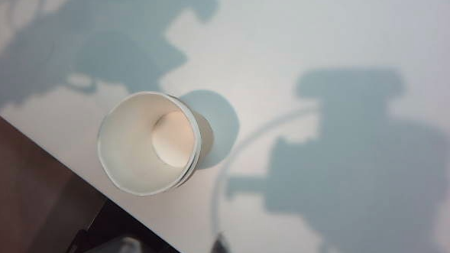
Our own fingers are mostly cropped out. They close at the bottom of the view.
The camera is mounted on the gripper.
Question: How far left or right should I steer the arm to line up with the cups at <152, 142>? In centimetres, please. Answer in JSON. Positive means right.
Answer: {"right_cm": -5.1}

